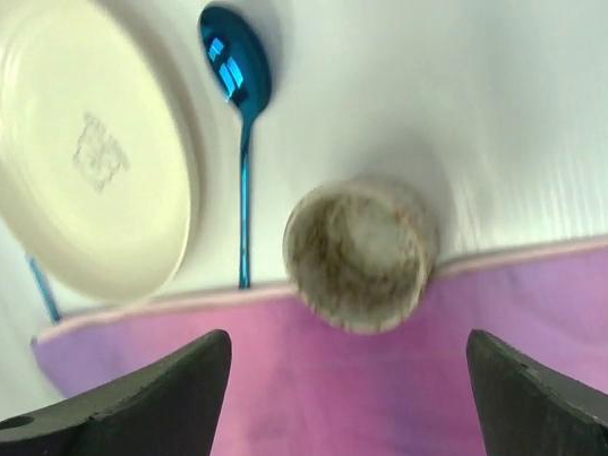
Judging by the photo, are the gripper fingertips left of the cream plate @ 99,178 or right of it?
right
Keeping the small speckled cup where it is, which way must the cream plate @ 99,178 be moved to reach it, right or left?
right
